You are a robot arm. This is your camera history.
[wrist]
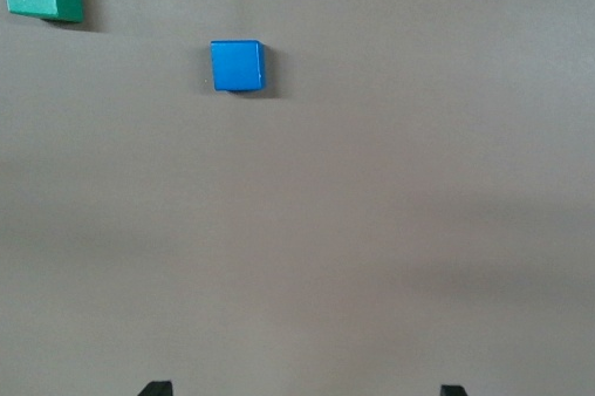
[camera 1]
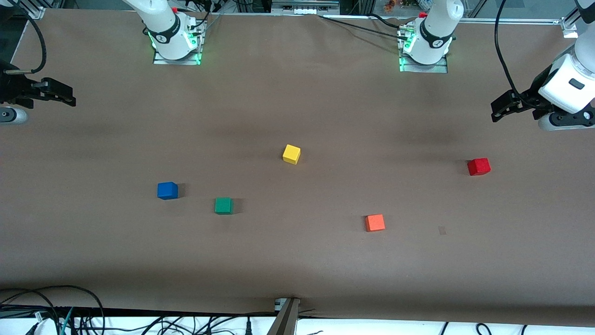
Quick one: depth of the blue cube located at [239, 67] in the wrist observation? 47.0 centimeters
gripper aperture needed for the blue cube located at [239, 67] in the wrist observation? 5.4 centimeters
